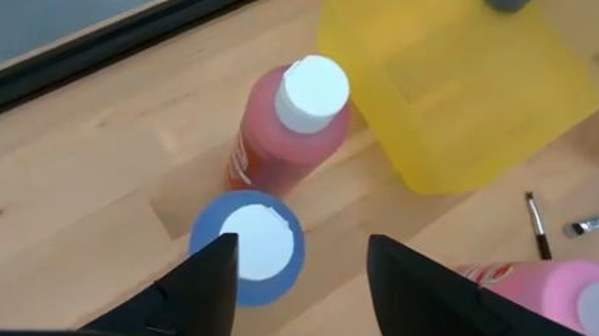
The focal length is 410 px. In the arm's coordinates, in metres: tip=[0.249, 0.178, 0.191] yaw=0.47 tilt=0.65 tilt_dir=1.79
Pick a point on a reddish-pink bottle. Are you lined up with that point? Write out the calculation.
Reddish-pink bottle: pixel (295, 124)
Going straight down, the gripper lands at: (266, 266)
Offset right in the picture ≈ 0.012 m
Offset up in the picture ≈ 0.060 m
Picture right, in the arm's axes = (cos(yaw), sin(yaw)) = (cos(0.47), sin(0.47)) = (0.892, 0.453)
Picture up, in the arm's axes = (-sin(yaw), cos(yaw)) = (-0.453, 0.892)
Move = offset right × picture right + offset up × picture up = 0.012 × (0.892, 0.453) + 0.060 × (-0.453, 0.892) = (-0.016, 0.059) m
New position = tip + move = (0.249, 0.178) + (-0.016, 0.059) = (0.233, 0.237) m
Length of the move = √((-0.016)² + 0.059²) = 0.061 m
Lined up (within 0.02 m)? 0.061 ≥ 0.02, so no
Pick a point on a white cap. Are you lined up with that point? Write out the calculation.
White cap: pixel (315, 87)
Going straight down, the gripper lands at: (266, 266)
Offset right in the picture ≈ 0.018 m
Offset up in the picture ≈ 0.071 m
Picture right, in the arm's axes = (cos(yaw), sin(yaw)) = (cos(0.47), sin(0.47)) = (0.892, 0.453)
Picture up, in the arm's axes = (-sin(yaw), cos(yaw)) = (-0.453, 0.892)
Move = offset right × picture right + offset up × picture up = 0.018 × (0.892, 0.453) + 0.071 × (-0.453, 0.892) = (-0.016, 0.071) m
New position = tip + move = (0.249, 0.178) + (-0.016, 0.071) = (0.233, 0.249) m
Length of the move = √((-0.016)² + 0.071²) = 0.073 m
Lined up (within 0.02 m)? 0.073 ≥ 0.02, so no
